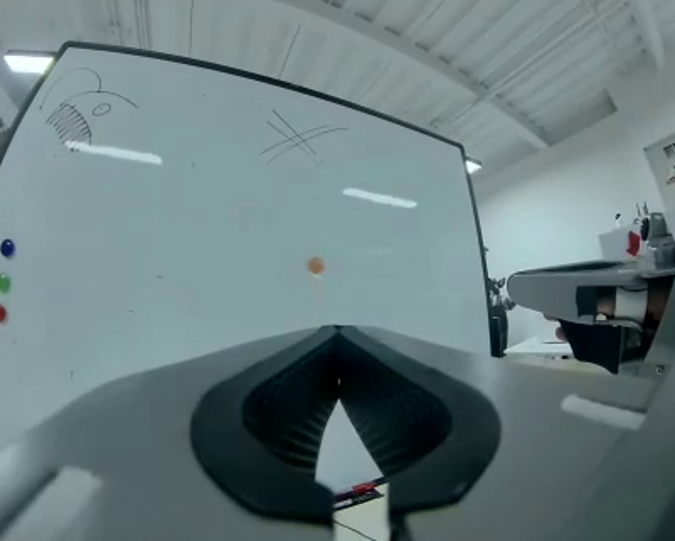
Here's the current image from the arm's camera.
3D distance between the spot at pixel (280, 277) and the spot at pixel (453, 223) = 510 millimeters
distance camera to the spot at pixel (172, 243) = 381 millimeters
point-to-point distance the spot at pixel (155, 10)–the spot at pixel (470, 29) = 2367 millimeters
dist the spot at pixel (448, 329) to the spot at pixel (172, 243) = 625 millimeters
